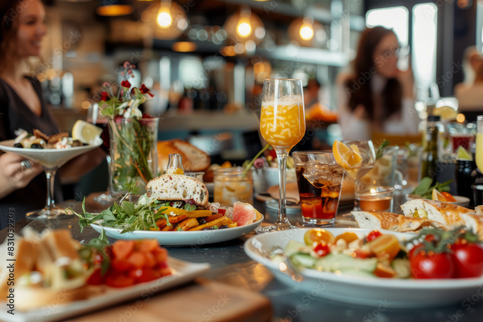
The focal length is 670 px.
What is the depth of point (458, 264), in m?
0.756
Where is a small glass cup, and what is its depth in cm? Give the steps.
Location: (318, 186)
Edge pixels: (314, 151), (322, 224)
Size in pixels = √((322 - 314)² + (224 - 151)²) = 73 px
True size ≈ 12.0 cm
Distance from the camera = focal length × true size / size in pixels = 670 × 12.0 / 73 = 110.1 cm
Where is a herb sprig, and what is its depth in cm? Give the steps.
Location: (125, 215)
Edge pixels: (66, 212), (166, 208)
Size in pixels = √((166 - 66)² + (212 - 208)²) = 100 px
True size ≈ 14.4 cm
Distance from the camera = focal length × true size / size in pixels = 670 × 14.4 / 100 = 96.5 cm
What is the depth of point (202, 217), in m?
0.982
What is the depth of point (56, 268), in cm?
69.7
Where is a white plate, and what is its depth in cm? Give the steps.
Location: (182, 235)
Edge pixels: (95, 229), (257, 226)
Size in pixels = √((257 - 95)² + (229 - 226)²) = 162 px
True size ≈ 22.8 cm
Distance from the camera = focal length × true size / size in pixels = 670 × 22.8 / 162 = 94.3 cm
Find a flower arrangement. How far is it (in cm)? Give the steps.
Location: (130, 134)
Edge pixels: (124, 63), (134, 185)
Size in pixels = √((134 - 124)² + (185 - 63)²) = 122 px
True size ≈ 22.9 cm
Distance from the camera = focal length × true size / size in pixels = 670 × 22.9 / 122 = 125.8 cm
